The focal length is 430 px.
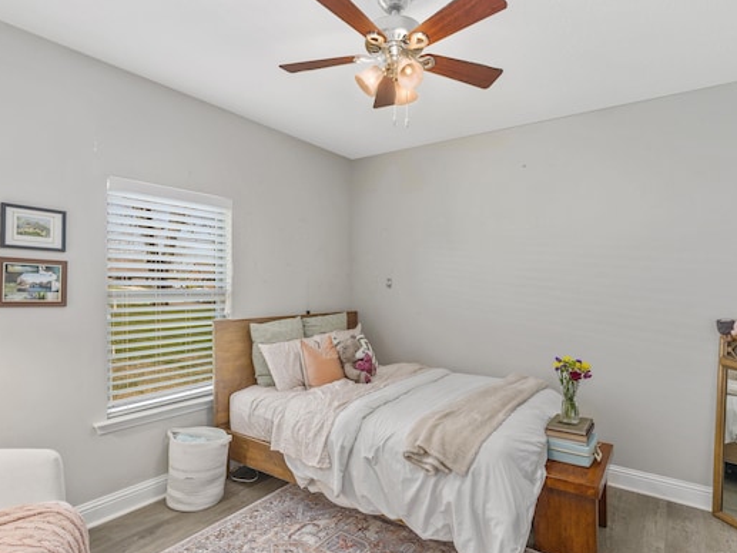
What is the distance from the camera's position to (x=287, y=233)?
3.83 metres

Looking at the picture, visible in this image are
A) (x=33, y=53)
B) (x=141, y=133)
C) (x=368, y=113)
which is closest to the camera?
(x=33, y=53)

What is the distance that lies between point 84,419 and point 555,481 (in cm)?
263

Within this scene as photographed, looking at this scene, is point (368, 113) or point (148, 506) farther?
point (368, 113)

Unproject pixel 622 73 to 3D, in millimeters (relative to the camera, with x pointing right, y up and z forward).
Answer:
(1567, 1251, 2628)

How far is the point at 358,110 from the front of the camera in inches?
128

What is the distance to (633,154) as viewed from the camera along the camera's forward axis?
3.05 m

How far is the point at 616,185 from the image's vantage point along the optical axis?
122 inches

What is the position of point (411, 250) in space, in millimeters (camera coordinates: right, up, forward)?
(417, 251, 4144)

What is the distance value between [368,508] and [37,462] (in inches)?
61.7

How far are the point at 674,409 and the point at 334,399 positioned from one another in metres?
2.32

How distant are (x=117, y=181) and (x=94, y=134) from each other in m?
0.28

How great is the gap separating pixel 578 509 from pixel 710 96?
107 inches

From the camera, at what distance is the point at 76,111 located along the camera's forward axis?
2499mm

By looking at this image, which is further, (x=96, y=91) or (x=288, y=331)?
(x=288, y=331)

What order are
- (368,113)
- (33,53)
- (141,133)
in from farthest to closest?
1. (368,113)
2. (141,133)
3. (33,53)

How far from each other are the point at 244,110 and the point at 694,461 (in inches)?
158

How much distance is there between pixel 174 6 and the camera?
207cm

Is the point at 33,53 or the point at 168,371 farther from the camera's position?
the point at 168,371

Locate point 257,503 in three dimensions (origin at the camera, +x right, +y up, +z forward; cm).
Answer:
(-71, -147, 276)

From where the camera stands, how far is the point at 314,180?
413 cm

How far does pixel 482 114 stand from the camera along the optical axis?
10.8 ft

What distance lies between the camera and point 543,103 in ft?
10.1
